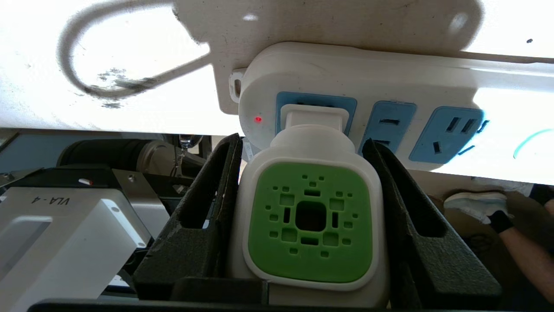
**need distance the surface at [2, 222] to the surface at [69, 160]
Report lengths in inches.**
Roughly 4.9 inches

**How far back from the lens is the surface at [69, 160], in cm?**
Roughly 45.8 centimetres

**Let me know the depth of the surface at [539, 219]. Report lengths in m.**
Roughly 1.079 metres

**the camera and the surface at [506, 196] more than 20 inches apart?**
Yes

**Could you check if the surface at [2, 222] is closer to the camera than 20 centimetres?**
No

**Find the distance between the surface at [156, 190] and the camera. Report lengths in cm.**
Roughly 38.1 centimetres

